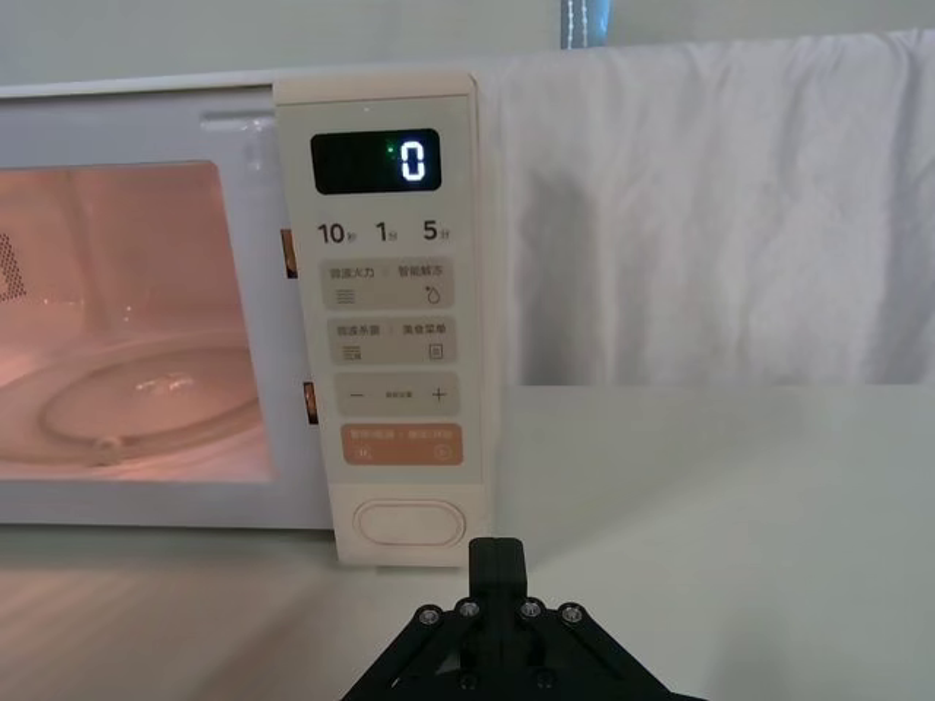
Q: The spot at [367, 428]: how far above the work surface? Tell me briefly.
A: The spot at [367, 428] is 9.7 centimetres above the work surface.
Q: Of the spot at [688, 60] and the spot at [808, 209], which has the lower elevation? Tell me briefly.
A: Of the spot at [688, 60] and the spot at [808, 209], the spot at [808, 209] is lower.
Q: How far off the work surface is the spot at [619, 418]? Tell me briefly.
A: Relative to the work surface, the height of the spot at [619, 418] is 0.0 centimetres.
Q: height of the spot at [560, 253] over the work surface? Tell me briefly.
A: Relative to the work surface, the height of the spot at [560, 253] is 11.0 centimetres.
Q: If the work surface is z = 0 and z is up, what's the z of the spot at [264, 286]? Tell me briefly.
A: Relative to the work surface, the height of the spot at [264, 286] is 16.7 centimetres.
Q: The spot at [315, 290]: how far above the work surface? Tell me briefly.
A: The spot at [315, 290] is 16.6 centimetres above the work surface.
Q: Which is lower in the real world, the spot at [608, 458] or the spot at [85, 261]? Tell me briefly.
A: Of the spot at [608, 458] and the spot at [85, 261], the spot at [608, 458] is lower.
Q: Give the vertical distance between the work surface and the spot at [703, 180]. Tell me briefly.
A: The spot at [703, 180] is 17.8 centimetres above the work surface.
